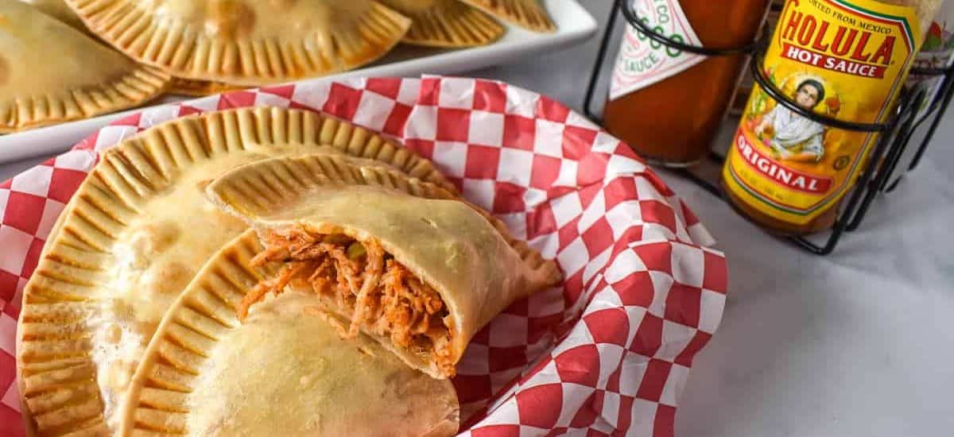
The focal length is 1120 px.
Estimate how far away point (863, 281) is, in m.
0.42
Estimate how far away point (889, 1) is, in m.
0.35
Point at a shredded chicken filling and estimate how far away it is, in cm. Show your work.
Position in the image: (358, 288)
Edges: (263, 245), (448, 332)
Apparent size = √((448 - 263)² + (332 - 245)²) = 204 px
Physical size ≈ 6.1 cm
Depth = focal length × physical size / apparent size = 1120 × 6.1 / 204 = 33.5 cm
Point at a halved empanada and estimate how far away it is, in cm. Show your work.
Position in the image: (385, 253)
Edges: (210, 184), (553, 284)
Apparent size = √((553 - 210)² + (284 - 184)²) = 357 px
Physical size ≈ 10.9 cm
Depth = focal length × physical size / apparent size = 1120 × 10.9 / 357 = 34.2 cm
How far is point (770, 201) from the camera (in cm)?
41.1
